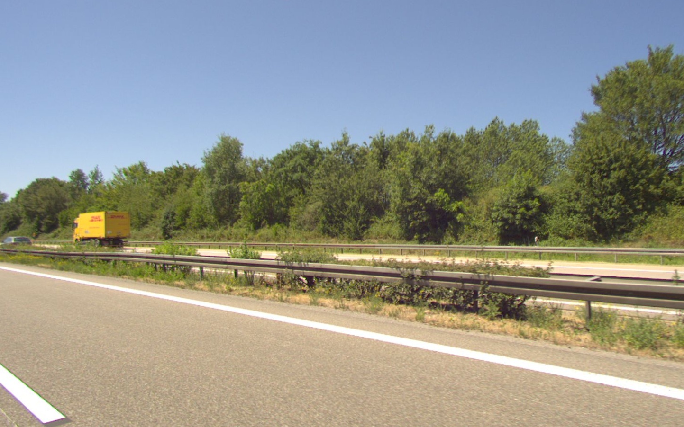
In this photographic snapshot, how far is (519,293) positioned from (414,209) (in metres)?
29.4

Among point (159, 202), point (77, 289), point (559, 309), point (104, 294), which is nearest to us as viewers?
point (559, 309)

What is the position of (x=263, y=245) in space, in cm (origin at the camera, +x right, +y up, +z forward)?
(-816, -328, 5069)

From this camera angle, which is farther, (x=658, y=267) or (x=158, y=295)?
(x=658, y=267)

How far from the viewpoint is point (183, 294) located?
39.6 ft

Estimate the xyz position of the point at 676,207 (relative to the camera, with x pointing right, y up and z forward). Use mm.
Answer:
(19638, 351, 26346)

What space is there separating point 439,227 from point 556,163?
1302cm

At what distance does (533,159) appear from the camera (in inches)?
1401

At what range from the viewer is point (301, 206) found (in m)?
51.6

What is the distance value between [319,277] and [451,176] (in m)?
27.2

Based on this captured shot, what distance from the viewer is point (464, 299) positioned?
861 centimetres

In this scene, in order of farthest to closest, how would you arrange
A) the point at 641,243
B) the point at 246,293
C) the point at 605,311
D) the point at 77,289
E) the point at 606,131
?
1. the point at 606,131
2. the point at 641,243
3. the point at 77,289
4. the point at 246,293
5. the point at 605,311

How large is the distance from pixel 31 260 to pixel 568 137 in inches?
1413

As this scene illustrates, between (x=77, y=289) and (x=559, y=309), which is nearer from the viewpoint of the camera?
(x=559, y=309)

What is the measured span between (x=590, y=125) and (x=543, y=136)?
9515 millimetres

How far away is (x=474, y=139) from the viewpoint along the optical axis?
1656 inches

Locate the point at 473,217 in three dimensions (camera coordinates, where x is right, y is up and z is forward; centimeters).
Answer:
(975, -30, 3445)

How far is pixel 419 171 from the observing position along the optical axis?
37.0 m

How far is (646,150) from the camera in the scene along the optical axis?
88.4 ft

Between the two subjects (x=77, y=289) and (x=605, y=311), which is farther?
(x=77, y=289)

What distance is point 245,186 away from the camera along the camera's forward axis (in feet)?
178

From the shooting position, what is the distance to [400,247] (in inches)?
1277

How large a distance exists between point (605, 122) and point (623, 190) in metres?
6.98
